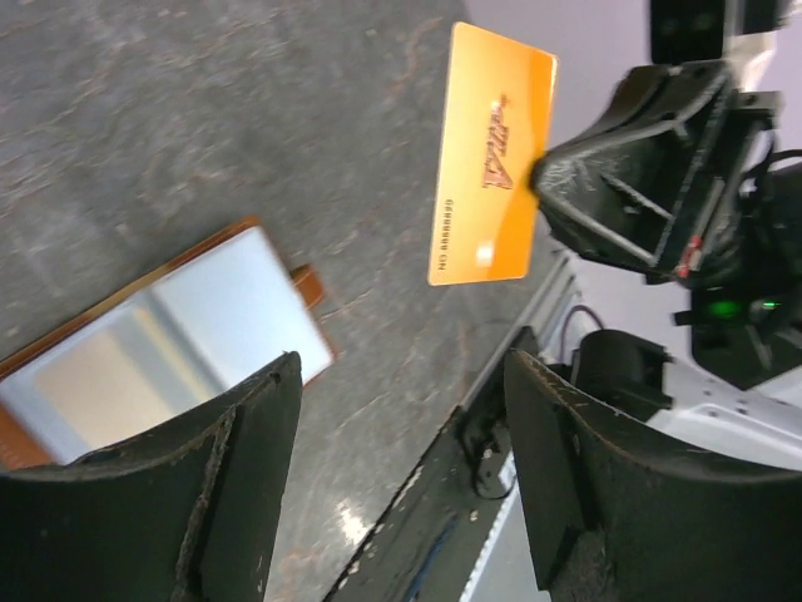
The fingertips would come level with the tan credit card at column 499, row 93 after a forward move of 8.6 centimetres.
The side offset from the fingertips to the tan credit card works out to 3.4 centimetres right.
